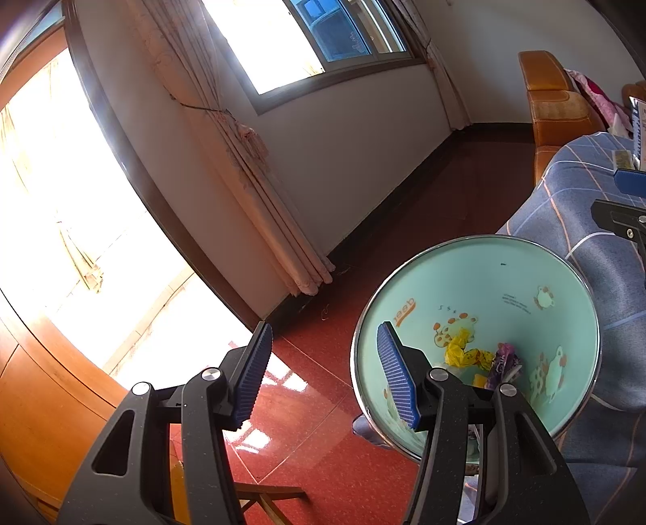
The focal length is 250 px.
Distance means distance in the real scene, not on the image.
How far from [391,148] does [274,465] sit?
174.6 centimetres

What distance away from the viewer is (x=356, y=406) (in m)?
0.717

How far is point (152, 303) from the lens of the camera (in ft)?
6.610

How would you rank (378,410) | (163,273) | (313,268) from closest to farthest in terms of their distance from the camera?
(378,410) → (313,268) → (163,273)

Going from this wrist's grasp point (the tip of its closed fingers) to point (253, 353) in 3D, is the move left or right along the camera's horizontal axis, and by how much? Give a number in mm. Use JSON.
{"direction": "left", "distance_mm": 28}

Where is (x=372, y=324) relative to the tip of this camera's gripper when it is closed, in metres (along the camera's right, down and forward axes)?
(0.045, 0.020, 0.091)

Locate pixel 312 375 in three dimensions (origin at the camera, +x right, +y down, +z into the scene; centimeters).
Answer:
(-4.1, 41.9, 88.3)

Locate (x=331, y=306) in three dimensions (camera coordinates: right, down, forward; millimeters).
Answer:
(38, 188, 1137)

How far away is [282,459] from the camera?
2.105 feet

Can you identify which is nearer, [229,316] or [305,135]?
[305,135]

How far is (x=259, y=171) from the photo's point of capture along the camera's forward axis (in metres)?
0.804

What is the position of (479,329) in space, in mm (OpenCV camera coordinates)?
(218, 90, 292)

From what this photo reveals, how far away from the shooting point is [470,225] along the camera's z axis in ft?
3.693

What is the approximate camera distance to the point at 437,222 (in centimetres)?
126.2

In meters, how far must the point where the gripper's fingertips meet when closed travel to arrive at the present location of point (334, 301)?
1.028

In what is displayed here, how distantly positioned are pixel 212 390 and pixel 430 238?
1.286m

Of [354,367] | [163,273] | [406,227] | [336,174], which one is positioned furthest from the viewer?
[163,273]

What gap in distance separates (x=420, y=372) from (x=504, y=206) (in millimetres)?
1470

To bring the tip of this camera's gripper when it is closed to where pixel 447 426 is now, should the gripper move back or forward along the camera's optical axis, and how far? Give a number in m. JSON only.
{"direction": "back", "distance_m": 0.080}

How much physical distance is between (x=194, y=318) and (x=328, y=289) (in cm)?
111.1

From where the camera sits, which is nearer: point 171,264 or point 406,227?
point 406,227

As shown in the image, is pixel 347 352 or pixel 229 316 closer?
pixel 347 352

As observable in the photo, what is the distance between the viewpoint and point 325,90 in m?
1.048

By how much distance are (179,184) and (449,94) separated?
232.8 cm

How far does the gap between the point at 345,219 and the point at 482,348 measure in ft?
3.507

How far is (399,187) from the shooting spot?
1.532m

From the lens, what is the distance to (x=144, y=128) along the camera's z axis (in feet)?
1.954
